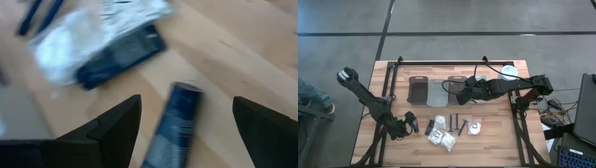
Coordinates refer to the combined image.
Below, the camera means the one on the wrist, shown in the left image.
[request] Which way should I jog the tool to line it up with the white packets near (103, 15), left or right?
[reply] left
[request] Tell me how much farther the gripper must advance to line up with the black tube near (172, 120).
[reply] 0.032 meters
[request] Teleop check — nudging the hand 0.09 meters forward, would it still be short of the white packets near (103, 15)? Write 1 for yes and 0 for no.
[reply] 1
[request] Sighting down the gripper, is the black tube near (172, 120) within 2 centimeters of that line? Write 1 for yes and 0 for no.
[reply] 0
